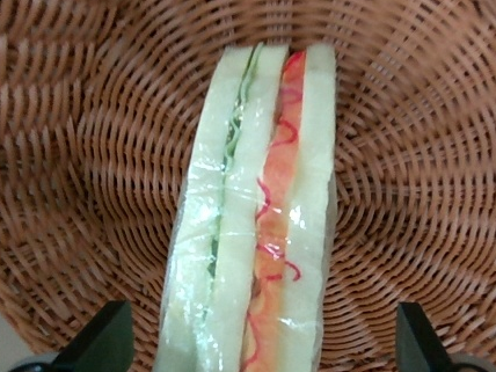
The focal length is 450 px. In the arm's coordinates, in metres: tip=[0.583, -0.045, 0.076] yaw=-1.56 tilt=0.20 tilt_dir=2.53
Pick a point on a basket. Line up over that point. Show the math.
Basket: pixel (489, 11)
Where the gripper would land: (267, 308)
Gap right in the image ≈ 0.081 m
Gap up in the image ≈ 0.103 m
Image right, in the arm's axes = (cos(yaw), sin(yaw)) = (cos(-1.56), sin(-1.56)) = (0.011, -1.000)
Image up, in the arm's axes = (-sin(yaw), cos(yaw)) = (1.000, 0.011)
Move = gap right × image right + gap up × image up = 0.081 × (0.011, -1.000) + 0.103 × (1.000, 0.011) = (0.104, -0.080) m
Goal = tip + move = (0.583, -0.045) + (0.104, -0.080) = (0.687, -0.125) m
Length of the move = √(0.104² + (-0.080)²) = 0.131 m
Lined up before moving (within 0.02 m)? 0.131 ≥ 0.02, so no
